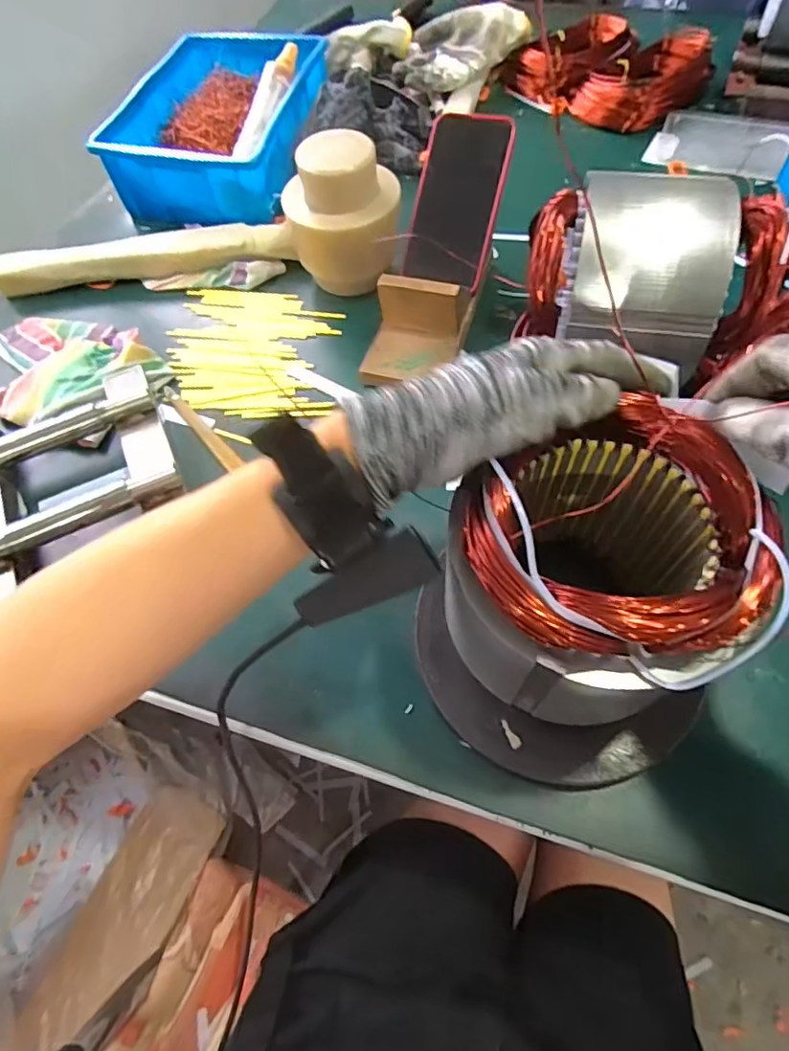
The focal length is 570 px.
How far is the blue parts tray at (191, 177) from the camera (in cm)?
70.7
